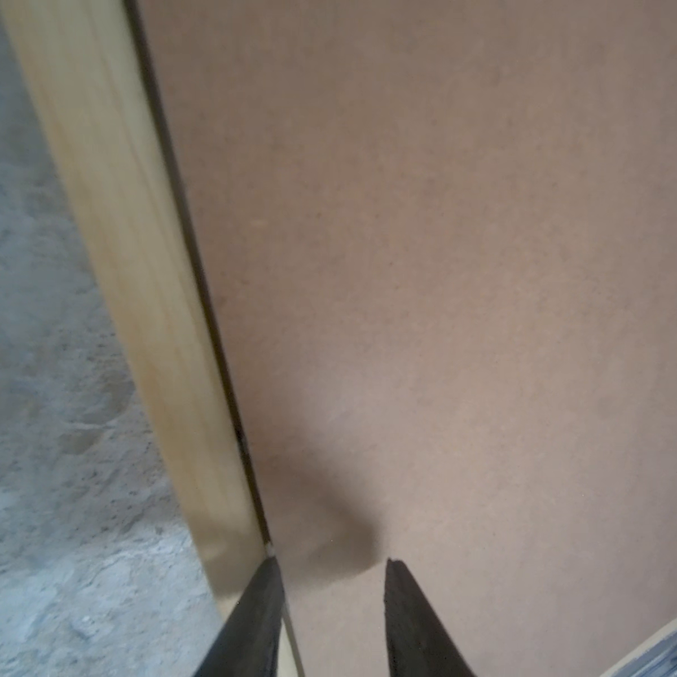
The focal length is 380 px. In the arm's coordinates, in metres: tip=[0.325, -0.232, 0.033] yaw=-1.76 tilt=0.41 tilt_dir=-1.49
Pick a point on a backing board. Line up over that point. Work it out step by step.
Backing board: pixel (515, 294)
Spot straight below the gripper: (310, 528)
Offset right in the picture ≈ 0.052 m
Offset up in the picture ≈ 0.061 m
Picture right, in the arm's axes = (cos(yaw), sin(yaw)) = (cos(-1.76), sin(-1.76)) = (-0.188, -0.982)
Picture up, in the arm's axes = (-sin(yaw), cos(yaw)) = (0.982, -0.188)
Move = offset right × picture right + offset up × picture up = 0.052 × (-0.188, -0.982) + 0.061 × (0.982, -0.188) = (0.050, -0.063) m
Goal = tip + move = (0.325, -0.232) + (0.050, -0.063) = (0.375, -0.295) m
Distance to move = √(0.050² + (-0.063)²) = 0.080 m
Lined up before moving (within 0.02 m)? 0.080 ≥ 0.02, so no
